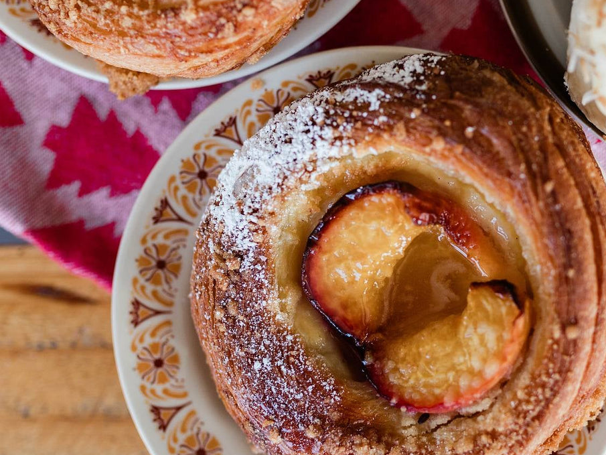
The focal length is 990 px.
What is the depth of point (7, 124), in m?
0.324
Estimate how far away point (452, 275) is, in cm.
27.0
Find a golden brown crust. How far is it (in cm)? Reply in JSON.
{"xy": [373, 149], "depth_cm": 26.0}
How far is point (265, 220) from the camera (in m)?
0.270
